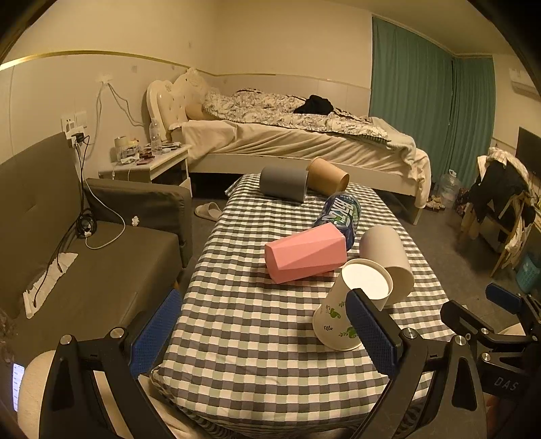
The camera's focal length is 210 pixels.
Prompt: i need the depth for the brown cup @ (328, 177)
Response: 17 inches

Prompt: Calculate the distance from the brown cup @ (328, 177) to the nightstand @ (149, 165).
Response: 31 inches

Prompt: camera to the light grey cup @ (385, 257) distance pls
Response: 8 inches

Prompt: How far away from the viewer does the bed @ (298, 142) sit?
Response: 47 inches

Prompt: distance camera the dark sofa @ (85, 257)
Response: 21 inches

